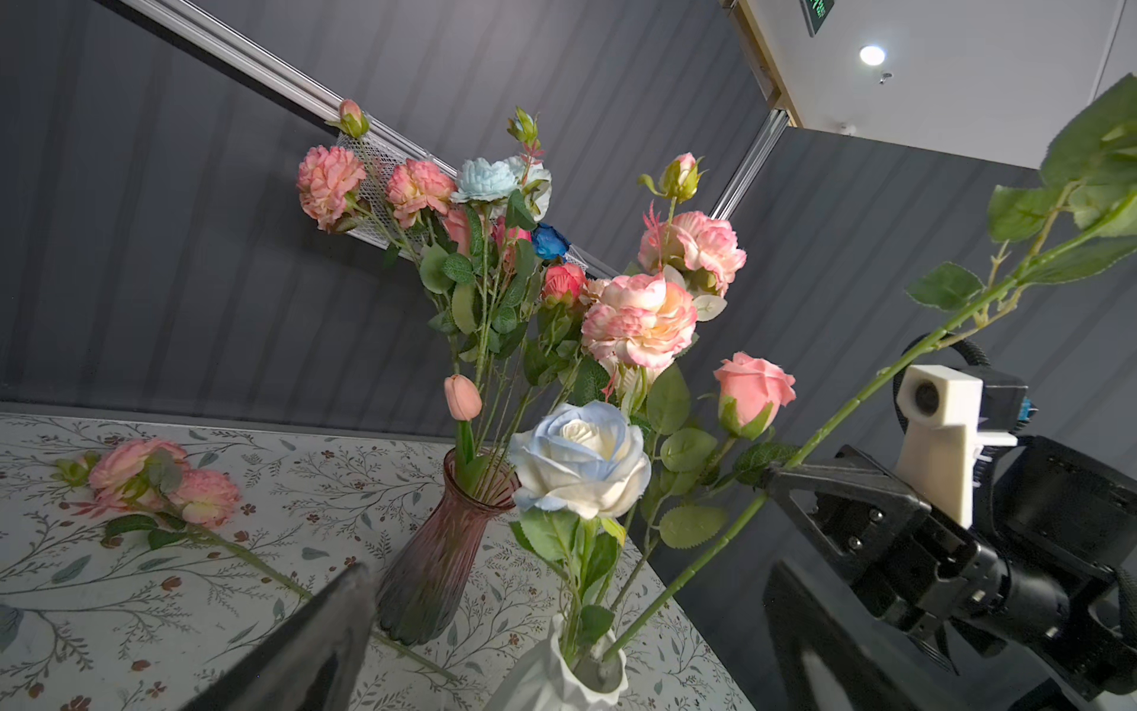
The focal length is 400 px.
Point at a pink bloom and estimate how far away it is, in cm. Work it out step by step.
Position in the image: (329, 176)
Edges: (306, 213), (345, 150)
Apparent size = sqrt((345 - 306)**2 + (213 - 150)**2) = 74 px
True size ~ 7.0 cm
Distance from the camera = focal length * true size / apparent size = 400 * 7.0 / 74 = 37.8 cm
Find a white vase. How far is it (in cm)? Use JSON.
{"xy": [539, 687], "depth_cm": 30.1}
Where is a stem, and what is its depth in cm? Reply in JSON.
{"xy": [203, 534], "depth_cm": 44.7}
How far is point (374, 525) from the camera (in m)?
0.589
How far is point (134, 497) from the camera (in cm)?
42.3
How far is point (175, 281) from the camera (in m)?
0.510
